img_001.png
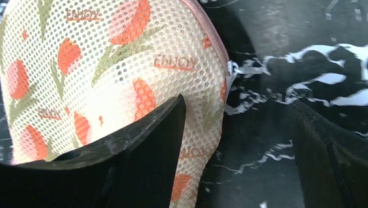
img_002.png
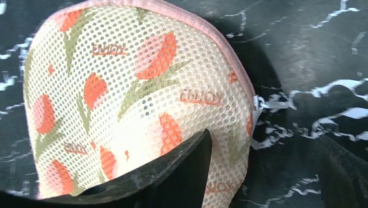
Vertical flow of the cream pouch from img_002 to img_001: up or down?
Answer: up
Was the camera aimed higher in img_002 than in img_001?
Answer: yes
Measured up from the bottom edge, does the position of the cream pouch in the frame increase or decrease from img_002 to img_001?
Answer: increase
